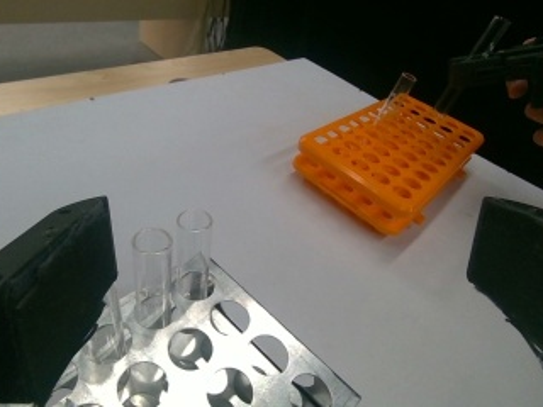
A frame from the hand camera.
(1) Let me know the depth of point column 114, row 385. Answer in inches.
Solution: That's 5 in.
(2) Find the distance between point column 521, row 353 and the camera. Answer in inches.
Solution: Roughly 12 in from the viewpoint.
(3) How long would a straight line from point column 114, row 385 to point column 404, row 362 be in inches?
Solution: Approximately 8 in.
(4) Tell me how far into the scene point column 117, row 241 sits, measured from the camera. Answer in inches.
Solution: 11 in or so.
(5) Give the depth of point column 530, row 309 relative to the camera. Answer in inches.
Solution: 3 in.
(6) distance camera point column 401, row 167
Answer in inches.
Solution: Maybe 15 in.
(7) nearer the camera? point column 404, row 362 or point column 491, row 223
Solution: It's point column 491, row 223.
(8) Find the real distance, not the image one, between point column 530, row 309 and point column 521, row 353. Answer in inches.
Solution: Roughly 11 in.
